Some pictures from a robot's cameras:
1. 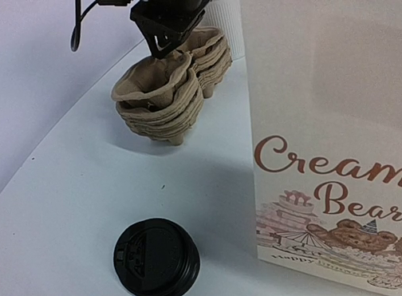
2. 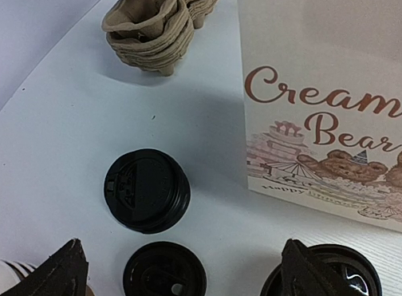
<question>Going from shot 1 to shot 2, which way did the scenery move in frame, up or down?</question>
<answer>up</answer>
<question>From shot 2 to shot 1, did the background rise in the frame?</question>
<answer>no</answer>
